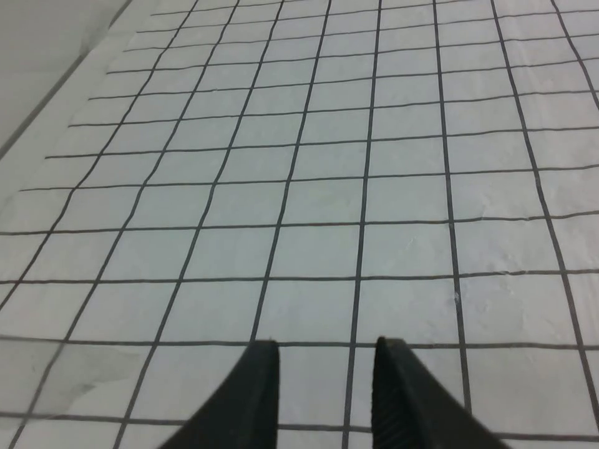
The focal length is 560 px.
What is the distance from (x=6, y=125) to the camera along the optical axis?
469 mm

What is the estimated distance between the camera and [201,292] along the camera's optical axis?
297mm

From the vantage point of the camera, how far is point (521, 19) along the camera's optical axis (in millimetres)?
469

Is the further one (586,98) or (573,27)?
(573,27)

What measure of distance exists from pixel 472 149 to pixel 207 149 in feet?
0.588

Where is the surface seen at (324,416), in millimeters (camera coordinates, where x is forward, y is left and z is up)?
(234, -10, -80)

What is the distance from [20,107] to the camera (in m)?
0.490

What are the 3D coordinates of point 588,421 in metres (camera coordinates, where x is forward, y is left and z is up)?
(0.216, -0.111, -0.076)

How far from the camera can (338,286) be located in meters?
0.285

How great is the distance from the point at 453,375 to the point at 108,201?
245 mm

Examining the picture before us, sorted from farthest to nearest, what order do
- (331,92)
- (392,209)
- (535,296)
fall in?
1. (331,92)
2. (392,209)
3. (535,296)

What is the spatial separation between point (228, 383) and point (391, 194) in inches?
9.84

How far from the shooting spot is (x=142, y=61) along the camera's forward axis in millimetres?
522

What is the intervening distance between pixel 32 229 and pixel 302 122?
0.193m

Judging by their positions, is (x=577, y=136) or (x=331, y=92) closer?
(x=577, y=136)

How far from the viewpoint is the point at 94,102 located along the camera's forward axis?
47.8cm

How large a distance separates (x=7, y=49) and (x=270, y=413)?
607mm

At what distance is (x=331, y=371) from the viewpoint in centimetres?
25.0

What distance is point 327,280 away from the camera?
290 millimetres

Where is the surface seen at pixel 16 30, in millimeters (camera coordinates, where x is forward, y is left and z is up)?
(630, 312, 215)

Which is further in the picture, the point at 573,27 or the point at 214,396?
the point at 573,27

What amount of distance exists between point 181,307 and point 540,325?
17.3 cm

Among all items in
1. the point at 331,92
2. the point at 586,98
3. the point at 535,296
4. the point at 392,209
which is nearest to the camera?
the point at 535,296
